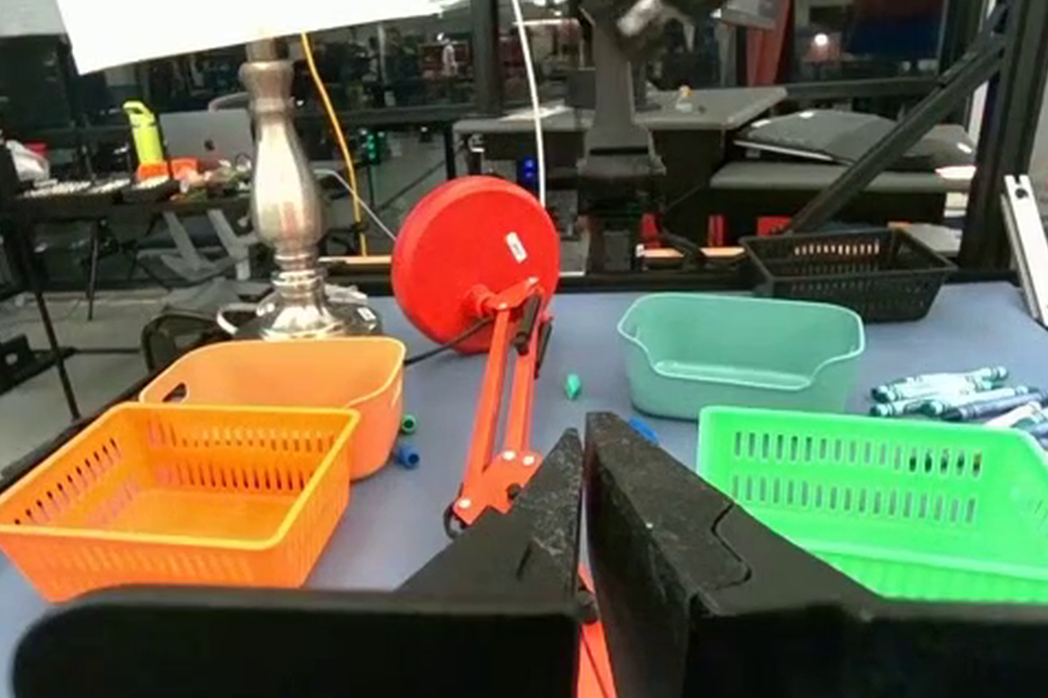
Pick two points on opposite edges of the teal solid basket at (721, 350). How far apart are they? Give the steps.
True size ≈ 14.0 cm
Opposite edges: (625, 356), (857, 356)
Size in pixels = 857 - 625 = 232 px
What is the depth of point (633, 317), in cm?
53.0
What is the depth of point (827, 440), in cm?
35.8
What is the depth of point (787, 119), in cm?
119.6
